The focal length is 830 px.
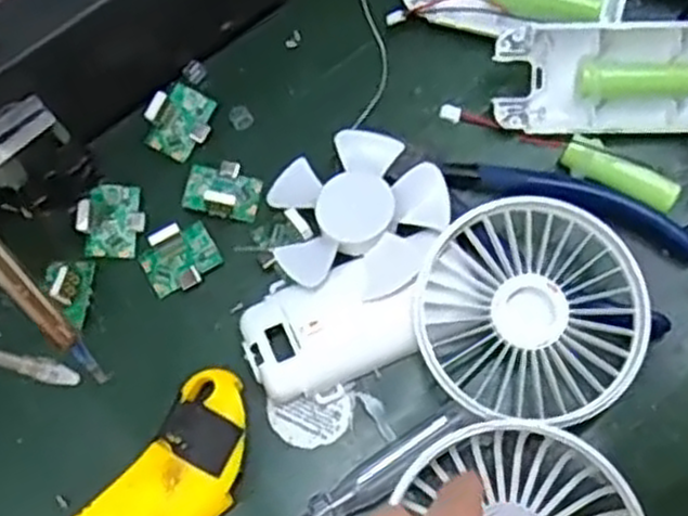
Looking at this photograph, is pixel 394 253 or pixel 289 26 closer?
pixel 394 253

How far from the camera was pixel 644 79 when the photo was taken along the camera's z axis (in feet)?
1.126

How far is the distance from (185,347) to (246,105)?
108mm

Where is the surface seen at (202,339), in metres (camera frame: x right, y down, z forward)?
(-0.057, 0.033, 0.339)

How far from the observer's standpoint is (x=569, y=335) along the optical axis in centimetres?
31.9

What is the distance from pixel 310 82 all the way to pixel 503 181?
0.096 m

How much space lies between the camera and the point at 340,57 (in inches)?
14.69

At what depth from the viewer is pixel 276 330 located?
325 mm

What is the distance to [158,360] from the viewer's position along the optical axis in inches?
13.37

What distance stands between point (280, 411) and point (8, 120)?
14.9cm

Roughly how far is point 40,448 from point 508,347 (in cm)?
18.8

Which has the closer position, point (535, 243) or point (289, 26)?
point (535, 243)

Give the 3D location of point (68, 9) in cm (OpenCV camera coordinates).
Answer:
(-10.1, -9.1, 31.0)

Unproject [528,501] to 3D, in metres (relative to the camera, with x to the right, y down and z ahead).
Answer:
(0.069, 0.091, 0.308)

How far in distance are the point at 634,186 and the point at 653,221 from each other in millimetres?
16

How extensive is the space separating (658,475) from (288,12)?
0.253 m

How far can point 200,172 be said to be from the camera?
35.4 cm

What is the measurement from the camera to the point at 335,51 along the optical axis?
1.230 ft

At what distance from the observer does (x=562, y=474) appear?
309 mm

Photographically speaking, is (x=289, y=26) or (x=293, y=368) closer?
(x=293, y=368)

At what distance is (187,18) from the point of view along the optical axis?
0.364 metres
